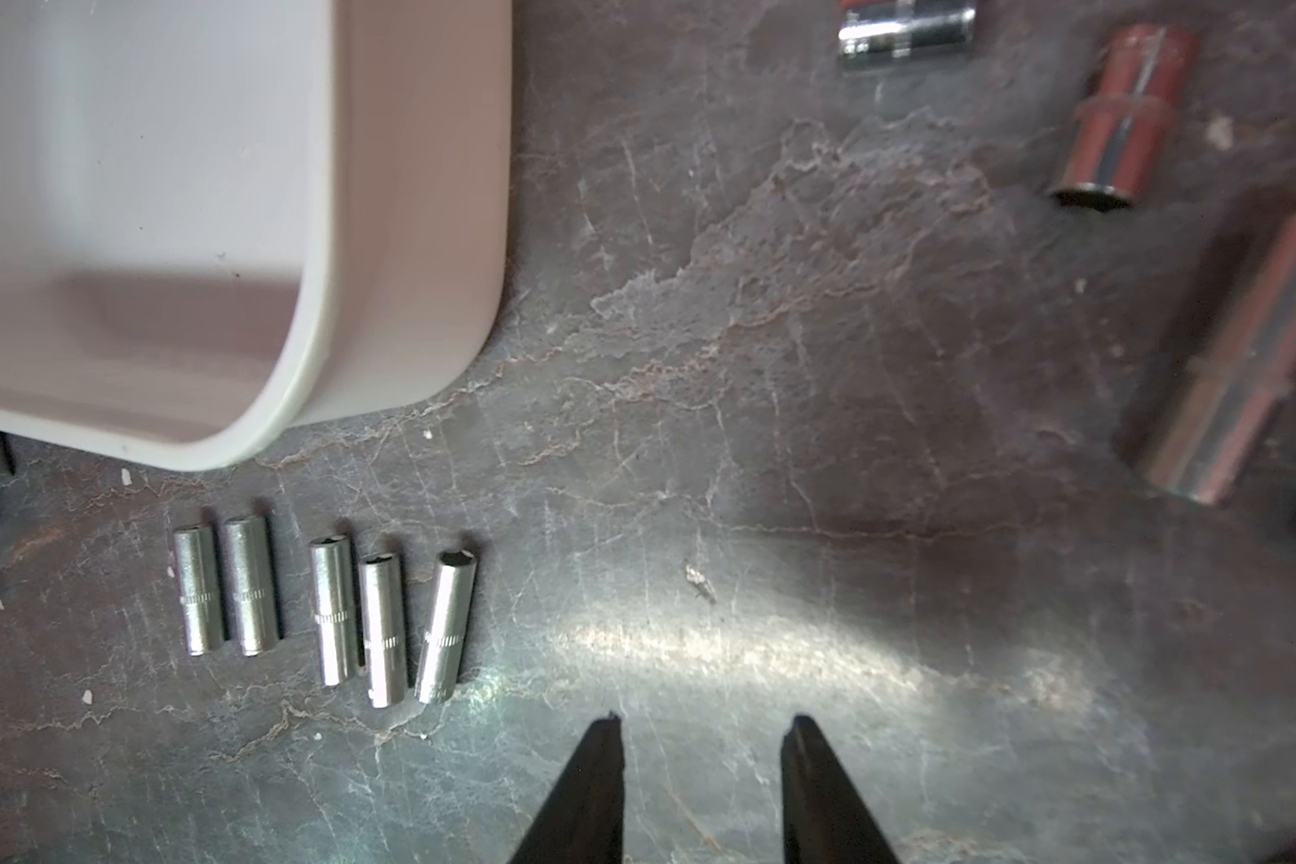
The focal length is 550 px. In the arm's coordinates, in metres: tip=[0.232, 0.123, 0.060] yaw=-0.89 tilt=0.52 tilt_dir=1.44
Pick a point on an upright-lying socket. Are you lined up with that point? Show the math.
Upright-lying socket: at (249, 573)
Where the gripper would land: (769, 631)
Error right in the image ≈ -0.190 m
Error up in the image ≈ -0.006 m (measured in the arm's xy plane; from this camera angle, the point appears above the landing spot)
Image right, in the arm's axes = (cos(yaw), sin(yaw)) = (cos(-0.89), sin(-0.89)) = (0.629, -0.777)
Image up, in the arm's axes = (-sin(yaw), cos(yaw)) = (0.777, 0.629)
Move = error right × image right + error up × image up = -0.190 × (0.629, -0.777) + (-0.006) × (0.777, 0.629) = (-0.124, 0.144) m
Target = tip + move = (0.232, 0.123) + (-0.124, 0.144) = (0.108, 0.267) m
Distance to move = √((-0.124)² + 0.144²) = 0.190 m
Lined up (within 0.02 m)? 0.190 ≥ 0.02, so no
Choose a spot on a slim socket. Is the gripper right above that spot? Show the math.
Slim socket: at (190, 539)
Where the gripper would land: (769, 631)
Error right in the image ≈ -0.222 m
Error up in the image ≈ 0.002 m
Image right, in the arm's axes = (cos(yaw), sin(yaw)) = (cos(-0.89), sin(-0.89)) = (0.629, -0.777)
Image up, in the arm's axes = (-sin(yaw), cos(yaw)) = (0.777, 0.629)
Move = error right × image right + error up × image up = -0.222 × (0.629, -0.777) + 0.002 × (0.777, 0.629) = (-0.138, 0.174) m
Target = tip + move = (0.232, 0.123) + (-0.138, 0.174) = (0.094, 0.297) m
Distance to move = √((-0.138)² + 0.174²) = 0.222 m
Lined up (within 0.02 m)? 0.222 ≥ 0.02, so no
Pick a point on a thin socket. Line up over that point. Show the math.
Thin socket: at (456, 563)
Where the gripper would land: (769, 631)
Error right in the image ≈ -0.095 m
Error up in the image ≈ 0.008 m
Image right, in the arm's axes = (cos(yaw), sin(yaw)) = (cos(-0.89), sin(-0.89)) = (0.629, -0.777)
Image up, in the arm's axes = (-sin(yaw), cos(yaw)) = (0.777, 0.629)
Move = error right × image right + error up × image up = -0.095 × (0.629, -0.777) + 0.008 × (0.777, 0.629) = (-0.054, 0.079) m
Target = tip + move = (0.232, 0.123) + (-0.054, 0.079) = (0.178, 0.202) m
Distance to move = √((-0.054)² + 0.079²) = 0.096 m
Lined up before the move (within 0.02 m)? 0.096 ≥ 0.02, so no
